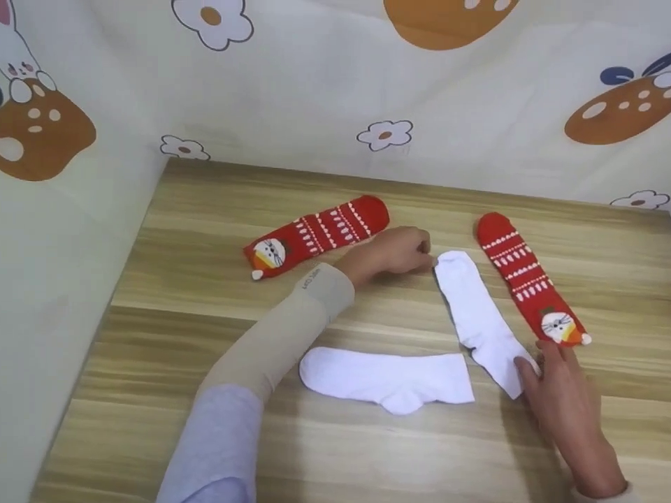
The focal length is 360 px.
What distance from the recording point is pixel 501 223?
0.68m

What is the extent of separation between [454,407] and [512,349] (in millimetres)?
132

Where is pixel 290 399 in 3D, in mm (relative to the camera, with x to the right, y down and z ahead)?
(-66, 215, 537)

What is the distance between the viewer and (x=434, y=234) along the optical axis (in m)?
0.66

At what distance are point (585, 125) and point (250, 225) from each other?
55.4 cm

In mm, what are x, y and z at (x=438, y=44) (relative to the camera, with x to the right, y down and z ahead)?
(111, -223, 391)

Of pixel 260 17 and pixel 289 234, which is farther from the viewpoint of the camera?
pixel 289 234

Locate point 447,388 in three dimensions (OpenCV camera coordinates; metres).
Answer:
(0.166, 0.203, 0.541)

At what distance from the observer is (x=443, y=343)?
0.58 meters

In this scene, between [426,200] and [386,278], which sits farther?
[426,200]

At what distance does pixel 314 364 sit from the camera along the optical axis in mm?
547

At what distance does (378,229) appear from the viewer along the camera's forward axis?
0.66m

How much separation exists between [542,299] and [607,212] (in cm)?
25.4

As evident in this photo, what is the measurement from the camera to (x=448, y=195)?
705mm

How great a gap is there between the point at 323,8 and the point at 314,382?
473mm

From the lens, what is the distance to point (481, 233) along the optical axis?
667 millimetres

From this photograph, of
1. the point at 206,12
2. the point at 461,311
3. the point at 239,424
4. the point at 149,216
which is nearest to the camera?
the point at 239,424

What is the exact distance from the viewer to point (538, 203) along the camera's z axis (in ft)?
2.31

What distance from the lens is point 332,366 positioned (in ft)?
1.80

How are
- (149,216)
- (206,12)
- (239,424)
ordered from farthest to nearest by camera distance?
(149,216)
(206,12)
(239,424)

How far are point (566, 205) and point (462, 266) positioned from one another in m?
0.27

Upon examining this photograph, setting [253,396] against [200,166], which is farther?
[200,166]

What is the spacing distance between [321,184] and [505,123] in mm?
330
